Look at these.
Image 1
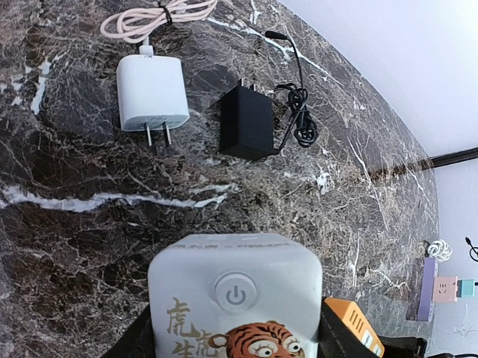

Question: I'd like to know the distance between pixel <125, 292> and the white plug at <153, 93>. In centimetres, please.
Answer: 11.9 cm

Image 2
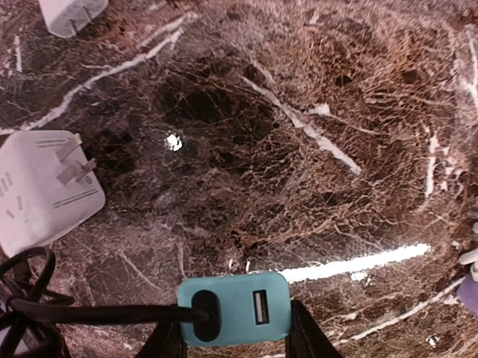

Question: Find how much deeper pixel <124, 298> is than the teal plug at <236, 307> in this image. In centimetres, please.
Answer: 8.4 cm

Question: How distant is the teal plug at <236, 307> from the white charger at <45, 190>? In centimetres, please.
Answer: 10.2 cm

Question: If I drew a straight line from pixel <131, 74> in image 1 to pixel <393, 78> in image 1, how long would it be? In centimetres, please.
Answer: 51.4 cm

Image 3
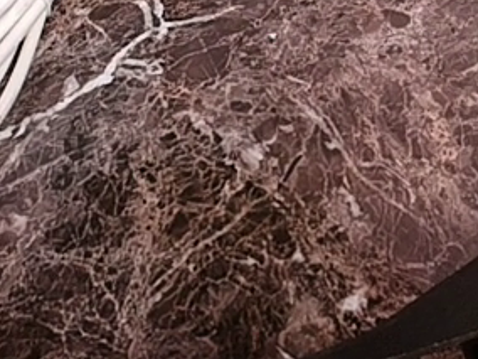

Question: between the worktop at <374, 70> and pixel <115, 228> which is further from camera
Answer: the worktop at <374, 70>

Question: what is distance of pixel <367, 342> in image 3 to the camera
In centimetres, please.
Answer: 13.3 cm

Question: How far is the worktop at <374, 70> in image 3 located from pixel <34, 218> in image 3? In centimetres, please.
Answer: 18.9 cm

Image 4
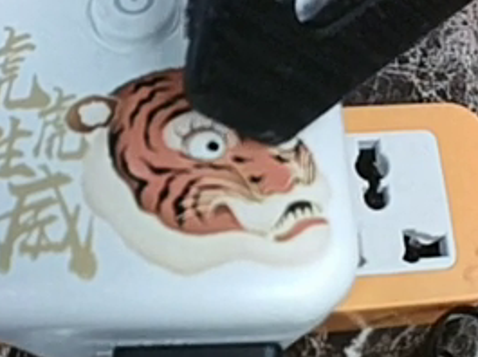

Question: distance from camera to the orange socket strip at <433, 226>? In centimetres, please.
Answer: 13.5 cm

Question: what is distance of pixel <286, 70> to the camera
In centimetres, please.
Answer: 6.9 cm

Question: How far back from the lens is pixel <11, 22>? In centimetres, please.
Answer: 8.3 cm

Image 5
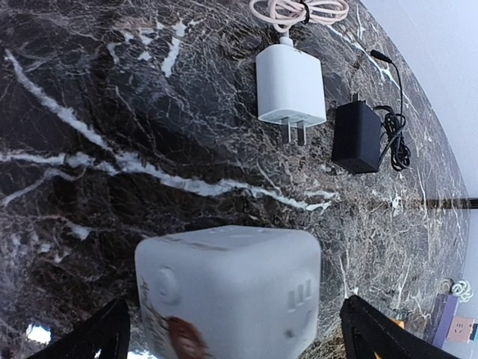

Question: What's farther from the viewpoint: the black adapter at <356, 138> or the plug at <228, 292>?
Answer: the black adapter

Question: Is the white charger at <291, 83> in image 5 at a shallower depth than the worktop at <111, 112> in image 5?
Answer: nope

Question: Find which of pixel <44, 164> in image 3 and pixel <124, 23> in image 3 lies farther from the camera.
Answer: pixel <124, 23> in image 3

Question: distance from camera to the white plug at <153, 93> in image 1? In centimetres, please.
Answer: 13.9 cm

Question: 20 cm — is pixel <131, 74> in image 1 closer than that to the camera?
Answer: yep

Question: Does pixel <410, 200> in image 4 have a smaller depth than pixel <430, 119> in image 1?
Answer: yep

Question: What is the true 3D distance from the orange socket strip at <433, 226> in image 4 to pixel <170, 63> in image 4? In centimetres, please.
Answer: 8.0 cm

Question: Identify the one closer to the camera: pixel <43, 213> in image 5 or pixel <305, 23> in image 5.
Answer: pixel <43, 213> in image 5

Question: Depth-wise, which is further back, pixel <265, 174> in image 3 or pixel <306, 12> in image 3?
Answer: pixel <306, 12> in image 3

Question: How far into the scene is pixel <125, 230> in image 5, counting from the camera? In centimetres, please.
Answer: 11.2 cm

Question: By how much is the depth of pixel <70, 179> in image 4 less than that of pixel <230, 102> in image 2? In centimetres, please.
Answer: 6.1 cm

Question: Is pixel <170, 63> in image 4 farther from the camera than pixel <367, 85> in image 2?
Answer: nope

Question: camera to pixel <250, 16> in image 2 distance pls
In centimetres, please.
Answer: 12.6 cm

